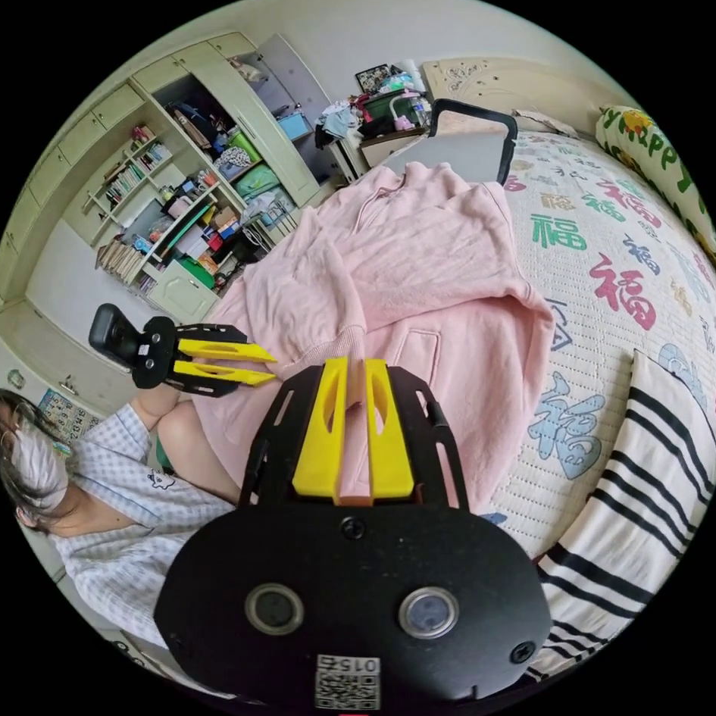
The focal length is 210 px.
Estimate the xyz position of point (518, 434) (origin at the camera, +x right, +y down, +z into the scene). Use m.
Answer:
(0.127, 0.060, 0.134)

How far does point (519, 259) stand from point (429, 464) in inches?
11.73

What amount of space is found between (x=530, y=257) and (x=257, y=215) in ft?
4.992

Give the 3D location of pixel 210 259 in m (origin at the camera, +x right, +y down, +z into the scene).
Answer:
(-1.538, -1.032, 1.775)

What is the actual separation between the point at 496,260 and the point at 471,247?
40 millimetres

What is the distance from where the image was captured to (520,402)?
0.142 metres

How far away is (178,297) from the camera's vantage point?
1487 mm

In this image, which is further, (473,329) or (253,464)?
(473,329)

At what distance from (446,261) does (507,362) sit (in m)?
0.149

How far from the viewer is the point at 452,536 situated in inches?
1.55

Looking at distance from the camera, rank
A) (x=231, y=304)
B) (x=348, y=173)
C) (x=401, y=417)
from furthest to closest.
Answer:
(x=348, y=173) → (x=231, y=304) → (x=401, y=417)

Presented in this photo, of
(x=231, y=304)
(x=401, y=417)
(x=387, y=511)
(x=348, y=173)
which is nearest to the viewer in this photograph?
(x=387, y=511)

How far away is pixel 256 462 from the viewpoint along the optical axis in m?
0.064

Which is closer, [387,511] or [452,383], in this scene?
[387,511]

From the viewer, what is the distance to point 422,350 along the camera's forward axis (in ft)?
0.658

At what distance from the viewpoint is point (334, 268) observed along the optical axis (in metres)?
0.297

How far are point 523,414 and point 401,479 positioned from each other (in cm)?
14.5

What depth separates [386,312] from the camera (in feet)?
0.741

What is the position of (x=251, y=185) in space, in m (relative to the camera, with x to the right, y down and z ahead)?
(-1.048, -1.715, 1.549)

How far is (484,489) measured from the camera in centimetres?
12.5

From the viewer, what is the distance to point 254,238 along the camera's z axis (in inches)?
56.38

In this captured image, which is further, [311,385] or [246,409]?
[246,409]

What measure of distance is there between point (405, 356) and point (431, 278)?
106mm
